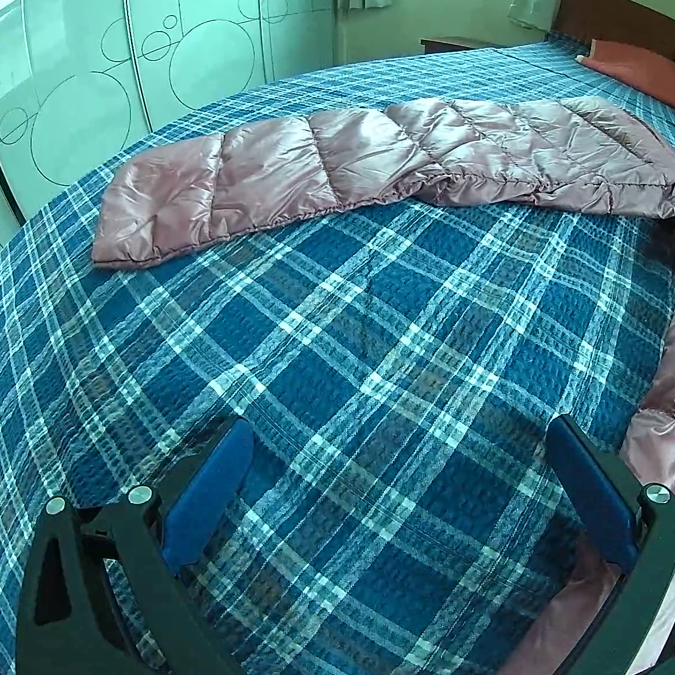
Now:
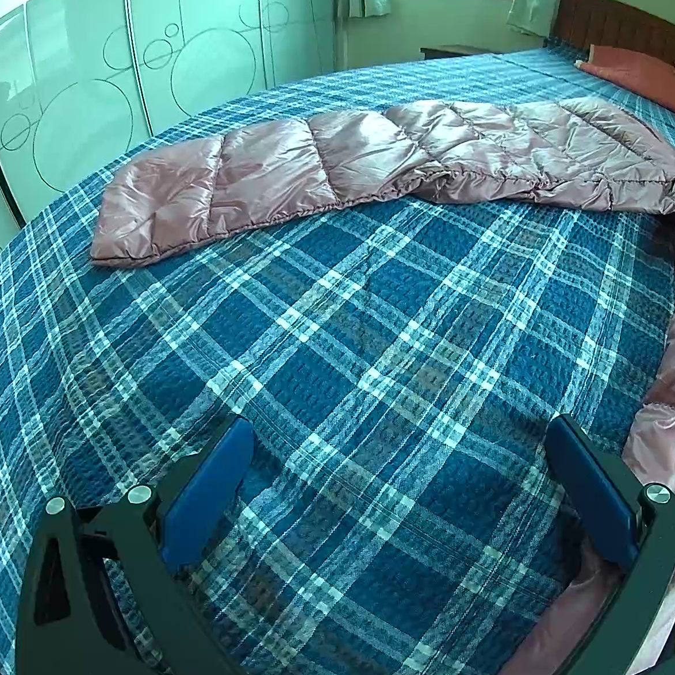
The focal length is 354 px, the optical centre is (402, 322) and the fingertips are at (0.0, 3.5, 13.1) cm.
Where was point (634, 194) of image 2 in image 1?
[634, 197]
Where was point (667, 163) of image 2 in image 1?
[668, 167]
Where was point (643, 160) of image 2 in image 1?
[643, 163]
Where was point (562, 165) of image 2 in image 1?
[562, 167]
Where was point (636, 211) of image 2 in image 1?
[635, 215]
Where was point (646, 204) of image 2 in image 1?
[645, 208]
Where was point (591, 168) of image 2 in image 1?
[591, 170]
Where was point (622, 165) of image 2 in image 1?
[623, 168]
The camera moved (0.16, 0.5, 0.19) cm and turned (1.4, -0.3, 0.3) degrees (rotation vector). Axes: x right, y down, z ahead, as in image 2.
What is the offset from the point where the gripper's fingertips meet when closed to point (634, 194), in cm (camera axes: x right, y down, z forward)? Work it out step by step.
In image 1: (634, 197)
Lens distortion: noticeable, but triangulation still works here
Without the rotation = (634, 197) rotated by (-1.4, 0.3, -0.3) degrees = (634, 205)
Disparity in y = 205 - 194 = 11 px
Pixels from centre = 205 - 322 = -117 px
Depth = (focal length * move down - pixels from centre * move ahead) / disparity = (354 * 0.5 - (-117) * 0.19) / 11 = (177 - (-22.23)) / 11 = 199.23 / 11 = 18.1 cm
Right of the camera ≈ 14.9 cm
Down from the camera ≈ -8.3 cm
From the fingertips = (right, down, depth) - fingertips = (14.9, -8.3, 18.1) - (0.0, 3.5, 13.1) = (14.9, -11.8, 5.0) cm
Is that point where the fingertips would close? no
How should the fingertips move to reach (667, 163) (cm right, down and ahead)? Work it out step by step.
In image 1: (668, 167)
Lens distortion: too large to triangulate
Depth by eye ≈ 18.4 cm
Right of the camera ≈ 19.3 cm
Down from the camera ≈ -11.6 cm
From the fingertips = (right, down, depth) - fingertips = (19.3, -11.6, 18.4) - (0.0, 3.5, 13.1) = (19.3, -15.1, 5.3) cm
Is that point where the fingertips would close? no
